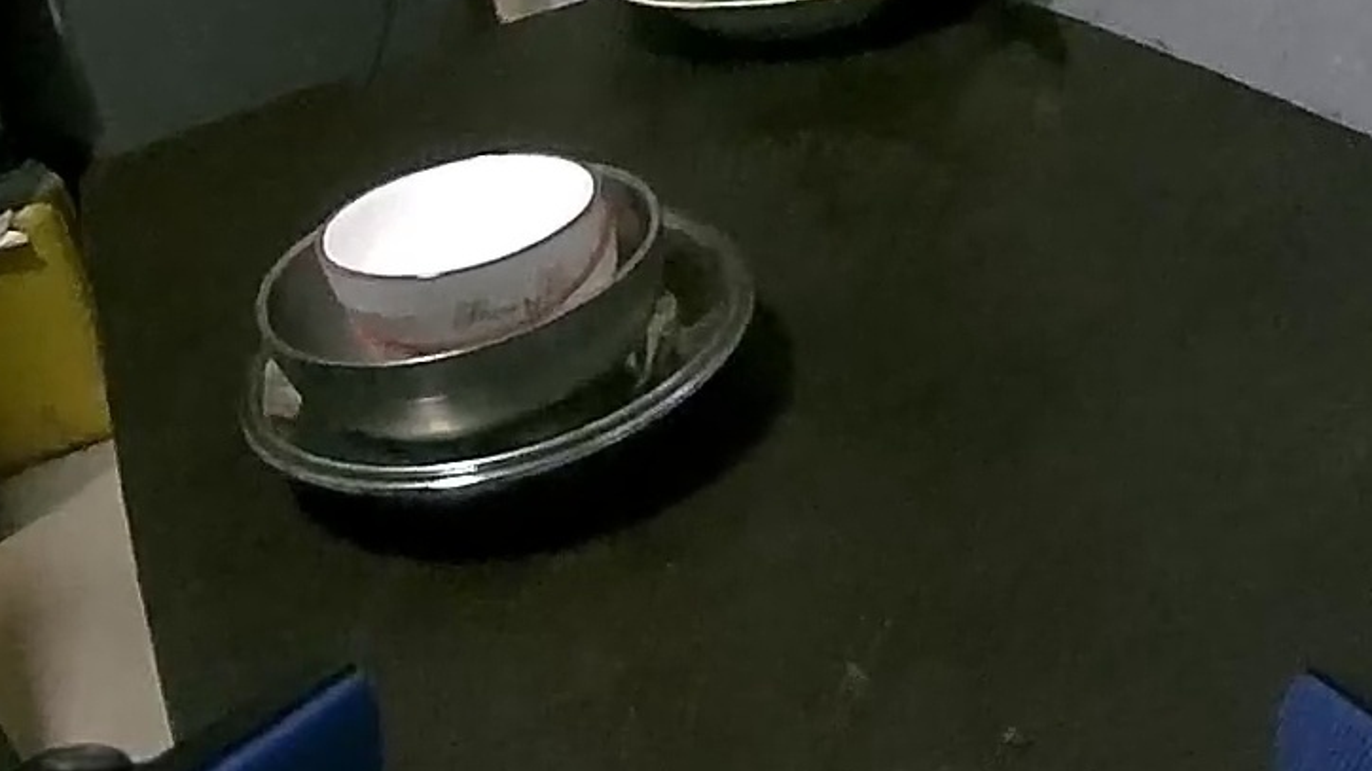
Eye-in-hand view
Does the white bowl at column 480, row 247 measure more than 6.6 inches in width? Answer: Nope
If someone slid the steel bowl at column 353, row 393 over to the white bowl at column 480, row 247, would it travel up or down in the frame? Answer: up
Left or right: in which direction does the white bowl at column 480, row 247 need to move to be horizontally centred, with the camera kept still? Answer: right
